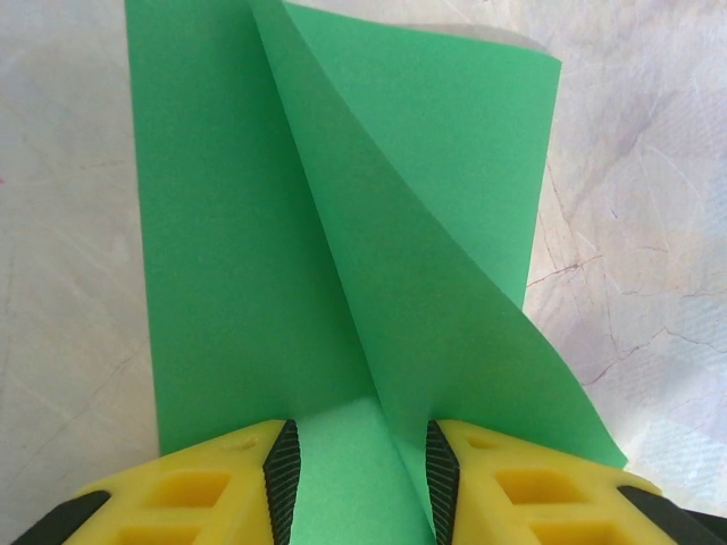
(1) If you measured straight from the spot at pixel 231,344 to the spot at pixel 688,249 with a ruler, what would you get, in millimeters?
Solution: 190 millimeters.
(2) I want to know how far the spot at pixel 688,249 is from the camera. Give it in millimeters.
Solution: 181 millimeters.
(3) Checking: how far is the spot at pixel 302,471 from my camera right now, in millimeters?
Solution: 97 millimeters.
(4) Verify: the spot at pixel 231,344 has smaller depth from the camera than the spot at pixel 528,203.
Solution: Yep.
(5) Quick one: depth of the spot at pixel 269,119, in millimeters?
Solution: 75 millimeters.
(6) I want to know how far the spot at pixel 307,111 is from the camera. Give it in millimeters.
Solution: 78 millimeters.
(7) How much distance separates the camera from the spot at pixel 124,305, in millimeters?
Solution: 70 millimeters.
